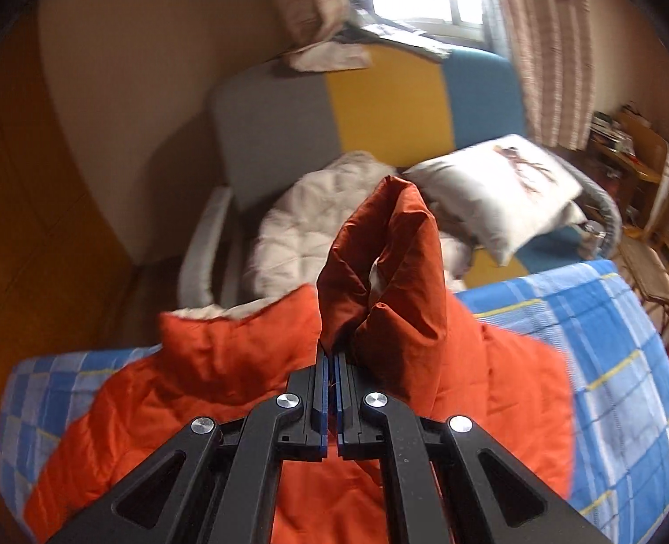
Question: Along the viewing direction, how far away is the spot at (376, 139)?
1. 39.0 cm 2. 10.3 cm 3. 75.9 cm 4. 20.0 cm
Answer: 3

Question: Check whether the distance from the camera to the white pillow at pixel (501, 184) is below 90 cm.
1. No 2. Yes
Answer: 2

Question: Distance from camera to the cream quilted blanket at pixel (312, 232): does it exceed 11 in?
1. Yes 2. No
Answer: 1

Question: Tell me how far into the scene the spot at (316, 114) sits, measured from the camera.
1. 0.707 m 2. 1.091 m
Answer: 1

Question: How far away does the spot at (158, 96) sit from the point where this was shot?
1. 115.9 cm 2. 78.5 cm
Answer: 2

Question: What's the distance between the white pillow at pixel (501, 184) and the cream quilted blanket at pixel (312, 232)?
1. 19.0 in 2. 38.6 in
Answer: 1

